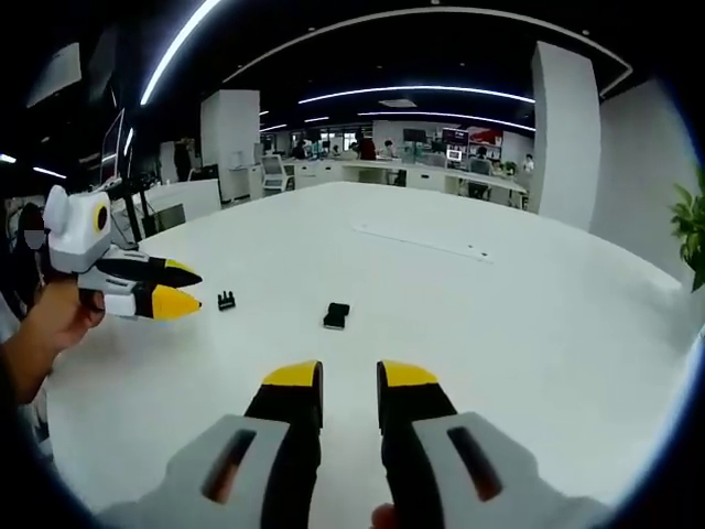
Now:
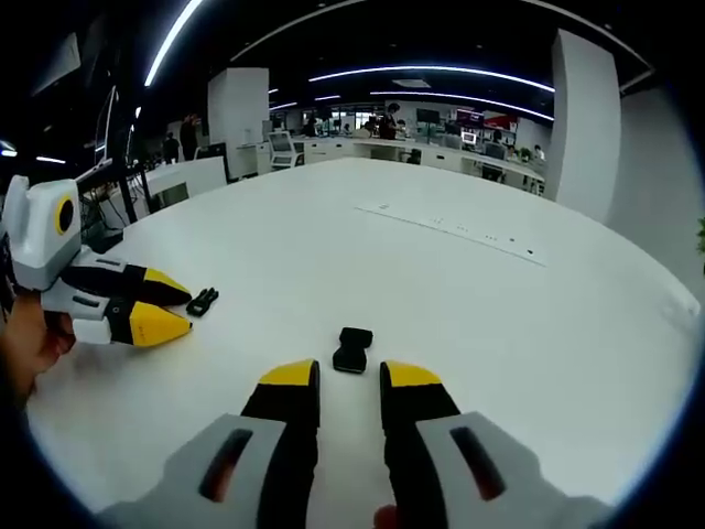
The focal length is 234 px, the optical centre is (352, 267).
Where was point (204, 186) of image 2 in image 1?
[200, 208]
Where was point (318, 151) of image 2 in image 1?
[308, 174]
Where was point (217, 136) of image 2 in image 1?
[210, 157]
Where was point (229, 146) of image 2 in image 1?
[222, 167]
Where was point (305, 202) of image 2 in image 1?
[300, 222]
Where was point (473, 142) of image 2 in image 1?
[458, 159]
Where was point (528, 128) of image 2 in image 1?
[513, 141]
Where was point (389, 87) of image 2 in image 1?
[376, 108]
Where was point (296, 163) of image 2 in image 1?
[287, 186]
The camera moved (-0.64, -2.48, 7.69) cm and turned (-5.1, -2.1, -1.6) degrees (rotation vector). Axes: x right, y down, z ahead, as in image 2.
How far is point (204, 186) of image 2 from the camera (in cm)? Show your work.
Match in image 1: (200, 208)
Lens distortion: too large to triangulate
Depth ≈ 168.9 cm
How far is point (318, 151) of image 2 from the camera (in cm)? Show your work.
Match in image 1: (308, 174)
Lens distortion: too large to triangulate
Depth ≈ 278.4 cm
